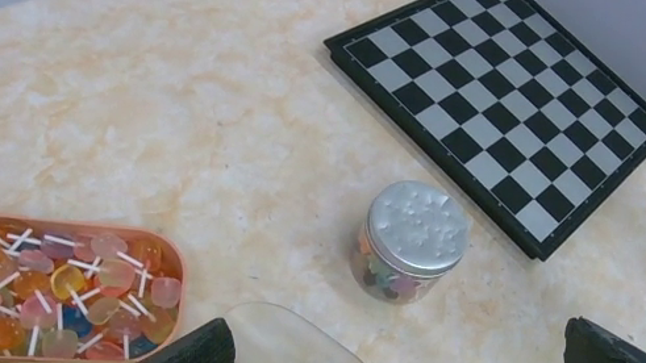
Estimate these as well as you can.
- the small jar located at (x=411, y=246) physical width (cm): 10
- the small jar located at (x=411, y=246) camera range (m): 0.44
